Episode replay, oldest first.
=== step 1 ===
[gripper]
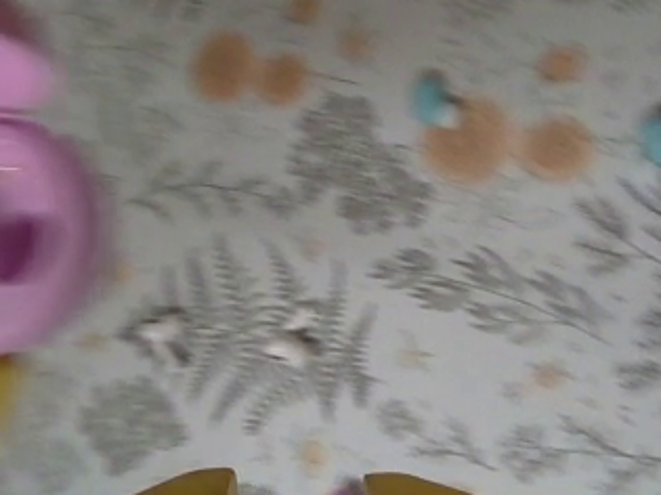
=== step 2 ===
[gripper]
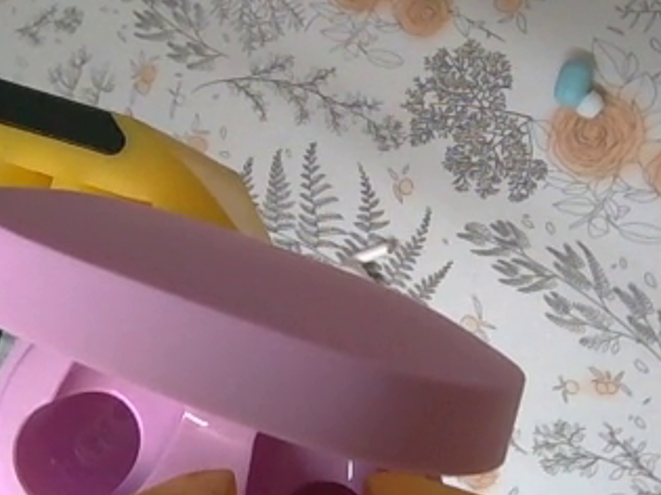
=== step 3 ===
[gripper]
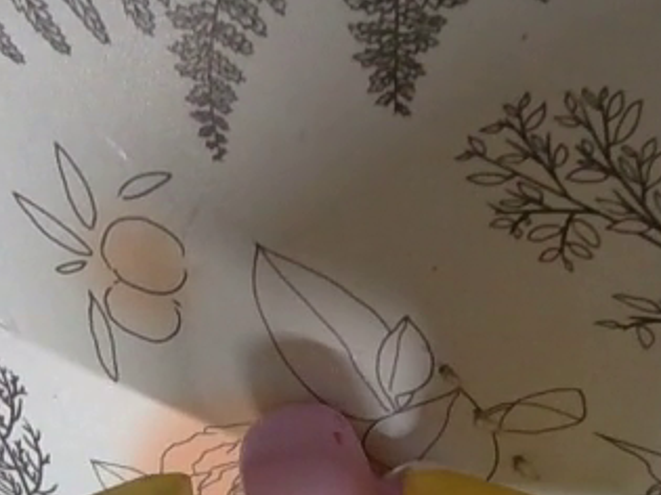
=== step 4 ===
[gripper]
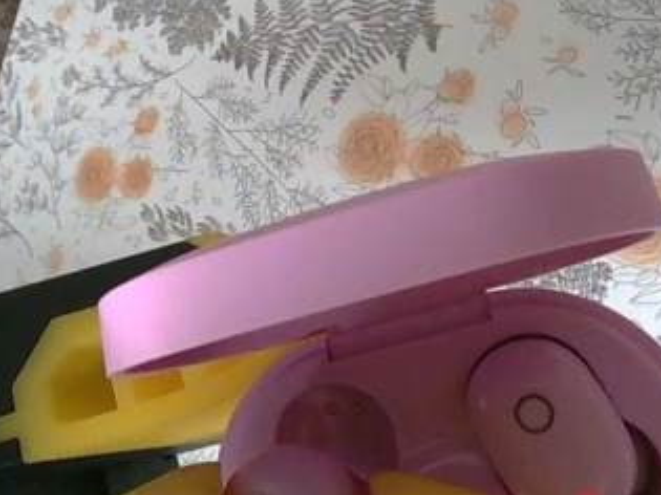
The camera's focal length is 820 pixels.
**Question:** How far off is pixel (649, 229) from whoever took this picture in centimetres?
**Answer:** ~7 cm

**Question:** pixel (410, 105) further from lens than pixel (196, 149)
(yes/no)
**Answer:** no

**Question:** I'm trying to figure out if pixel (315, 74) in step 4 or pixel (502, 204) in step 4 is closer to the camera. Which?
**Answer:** pixel (502, 204) in step 4

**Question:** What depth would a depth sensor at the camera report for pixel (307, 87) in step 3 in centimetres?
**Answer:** ~8 cm

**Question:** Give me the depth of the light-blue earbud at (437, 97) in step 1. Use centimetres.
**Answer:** ~39 cm

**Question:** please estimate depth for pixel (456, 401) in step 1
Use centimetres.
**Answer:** ~37 cm

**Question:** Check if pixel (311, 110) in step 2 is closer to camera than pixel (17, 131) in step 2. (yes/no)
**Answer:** no

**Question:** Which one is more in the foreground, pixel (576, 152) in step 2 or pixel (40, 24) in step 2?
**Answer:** pixel (576, 152) in step 2

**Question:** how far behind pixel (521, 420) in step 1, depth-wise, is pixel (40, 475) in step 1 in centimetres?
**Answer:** ~12 cm

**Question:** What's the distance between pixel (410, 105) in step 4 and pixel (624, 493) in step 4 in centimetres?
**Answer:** ~36 cm

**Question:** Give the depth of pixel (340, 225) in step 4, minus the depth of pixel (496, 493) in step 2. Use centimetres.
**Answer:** -31 cm

